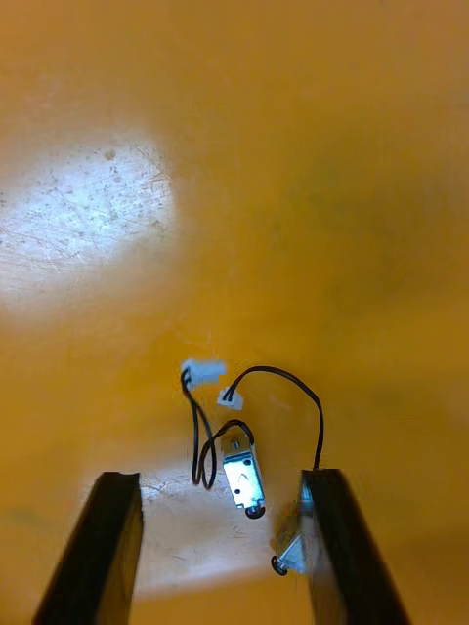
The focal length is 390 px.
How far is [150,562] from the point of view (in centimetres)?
14.5

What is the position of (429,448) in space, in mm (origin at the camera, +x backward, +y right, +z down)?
(-133, 71, 51)

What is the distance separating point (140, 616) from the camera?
151 millimetres

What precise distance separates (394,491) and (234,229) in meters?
0.109

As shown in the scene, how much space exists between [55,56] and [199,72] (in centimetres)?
4.2

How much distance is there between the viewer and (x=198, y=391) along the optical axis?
5.09 inches

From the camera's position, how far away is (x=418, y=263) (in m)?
0.120

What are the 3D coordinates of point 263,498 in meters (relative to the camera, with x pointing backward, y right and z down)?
(-0.131, 0.013, 0.067)

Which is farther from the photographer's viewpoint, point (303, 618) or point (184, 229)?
point (303, 618)

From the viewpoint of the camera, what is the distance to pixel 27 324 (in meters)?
0.126

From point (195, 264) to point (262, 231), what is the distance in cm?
2.3

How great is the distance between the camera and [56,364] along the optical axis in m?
0.128

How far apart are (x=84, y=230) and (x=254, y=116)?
62 millimetres

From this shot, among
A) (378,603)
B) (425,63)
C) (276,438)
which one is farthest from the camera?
(276,438)

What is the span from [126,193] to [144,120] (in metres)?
0.022

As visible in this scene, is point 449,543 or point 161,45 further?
point 449,543

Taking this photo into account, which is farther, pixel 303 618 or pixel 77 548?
pixel 303 618

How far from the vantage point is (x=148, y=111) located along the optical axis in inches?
4.40

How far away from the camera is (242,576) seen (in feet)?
0.478

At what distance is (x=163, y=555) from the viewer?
0.473 ft

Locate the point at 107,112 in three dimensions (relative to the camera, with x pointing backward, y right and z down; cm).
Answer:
(-11.2, -3.4, -5.6)

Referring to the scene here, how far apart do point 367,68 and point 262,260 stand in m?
0.062

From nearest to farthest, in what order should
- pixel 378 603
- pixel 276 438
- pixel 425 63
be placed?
pixel 378 603, pixel 425 63, pixel 276 438
